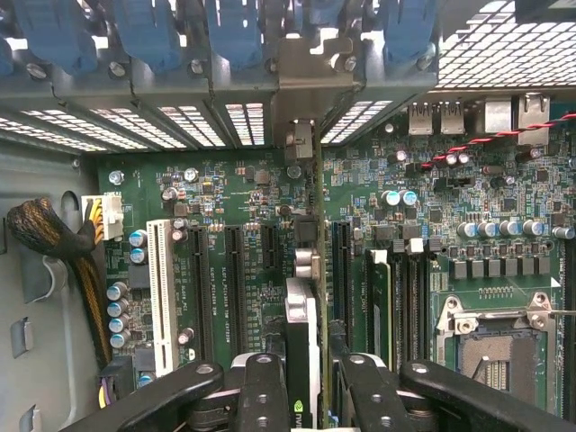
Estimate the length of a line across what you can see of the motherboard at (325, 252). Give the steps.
Real size ≈ 26.7 cm
Edges: (120, 238), (564, 270)
Size in pixels = sqrt((564 - 120)^2 + (270 - 238)^2) = 445 px
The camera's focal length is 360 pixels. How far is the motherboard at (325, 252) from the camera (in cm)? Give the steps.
Depth = focal length * real size / size in pixels = 360 * 26.7 / 445 = 21.6 cm
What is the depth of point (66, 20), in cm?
7.8
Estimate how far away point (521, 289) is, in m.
0.214
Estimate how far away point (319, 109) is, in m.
0.116
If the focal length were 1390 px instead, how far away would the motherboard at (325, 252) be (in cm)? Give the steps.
Depth = focal length * real size / size in pixels = 1390 * 26.7 / 445 = 83.4 cm
